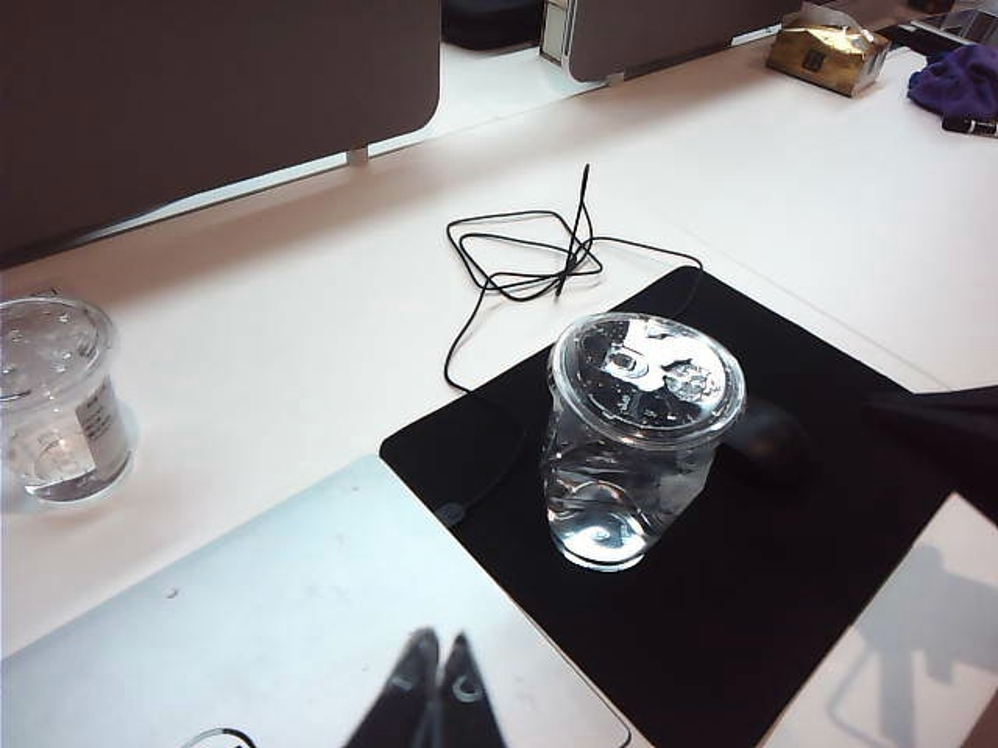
sideways alignment to the laptop at [283, 625] ... left 0.11 metres
the coffee cup at [632, 452] side-to-side offset relative to the gripper ... right 0.07 metres
forward gap from the jaw tips along the tool axis to the laptop at [283, 625] ... 0.20 metres
